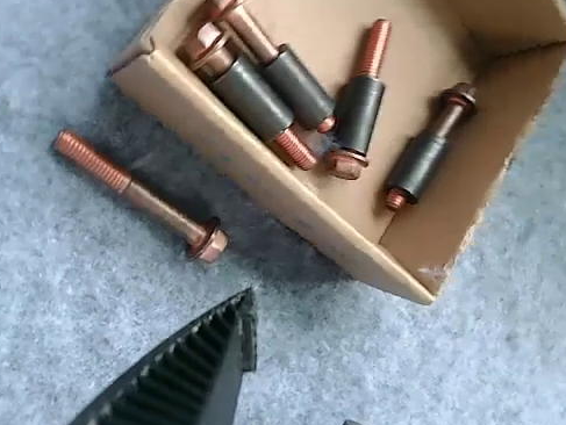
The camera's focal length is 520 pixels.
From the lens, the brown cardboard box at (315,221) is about 198 millimetres away.
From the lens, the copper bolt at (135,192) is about 198 millimetres away.
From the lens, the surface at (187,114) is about 173 millimetres away.
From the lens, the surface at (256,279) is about 235 millimetres away.
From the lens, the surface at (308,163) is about 229 millimetres away.
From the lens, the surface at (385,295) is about 271 millimetres away.
